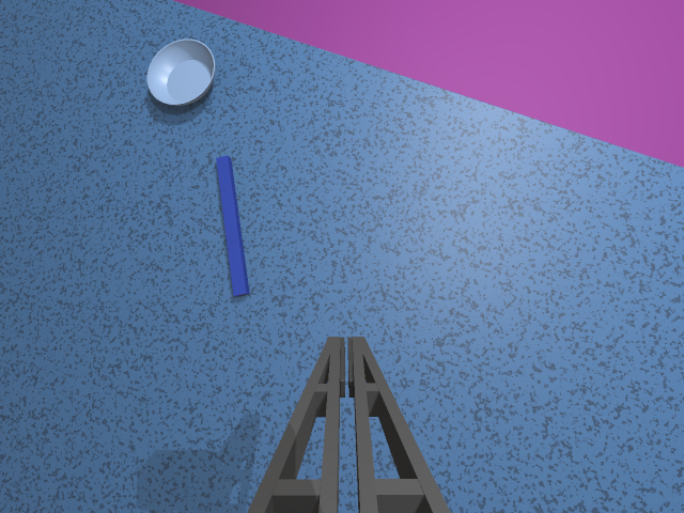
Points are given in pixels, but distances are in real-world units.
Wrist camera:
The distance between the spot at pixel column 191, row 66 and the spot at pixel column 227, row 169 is 18.6 centimeters.
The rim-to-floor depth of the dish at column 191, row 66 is 2.0 centimeters.
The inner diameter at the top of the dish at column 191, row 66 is 10.2 centimeters.
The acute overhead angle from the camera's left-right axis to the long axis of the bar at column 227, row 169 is 79 degrees.
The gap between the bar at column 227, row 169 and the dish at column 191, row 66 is 9.1 centimeters.
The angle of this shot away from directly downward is 12 degrees.
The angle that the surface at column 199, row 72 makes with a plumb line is 90 degrees.
